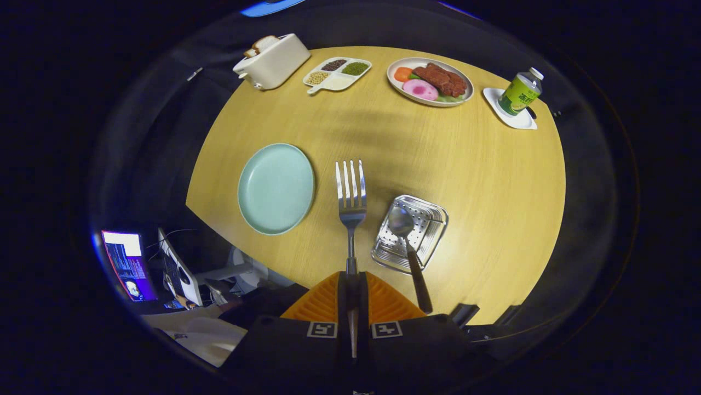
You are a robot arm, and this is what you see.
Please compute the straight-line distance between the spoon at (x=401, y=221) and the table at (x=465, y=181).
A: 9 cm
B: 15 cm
B

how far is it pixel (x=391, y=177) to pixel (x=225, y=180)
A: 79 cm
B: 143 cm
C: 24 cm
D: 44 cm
D

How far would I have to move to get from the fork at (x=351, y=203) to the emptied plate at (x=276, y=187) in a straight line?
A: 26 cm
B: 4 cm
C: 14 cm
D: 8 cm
A

